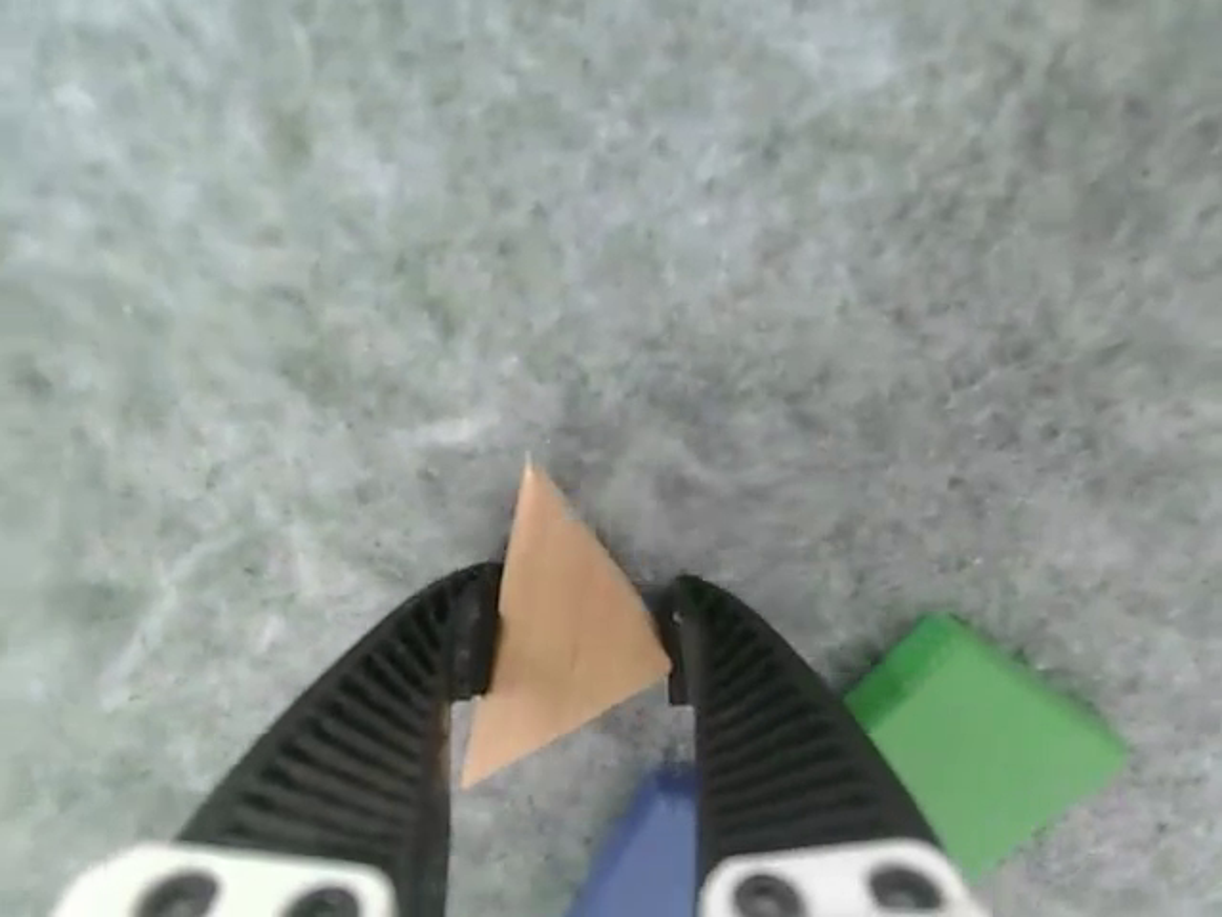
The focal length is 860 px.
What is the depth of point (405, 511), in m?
0.115
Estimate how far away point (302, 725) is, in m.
0.091
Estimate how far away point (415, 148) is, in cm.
9.9
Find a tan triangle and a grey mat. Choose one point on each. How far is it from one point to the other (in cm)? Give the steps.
Tan triangle: at (554, 660), depth ≈ 11.5 cm
Grey mat: at (573, 230), depth ≈ 10.4 cm
Difference across the image ≈ 5.4 cm
Depth difference = 11.5 − 10.4 = 1.1 cm
Total distance = √(difference across the image² + depth difference²) = √(5.4² + 1.1²) = 5.5 cm
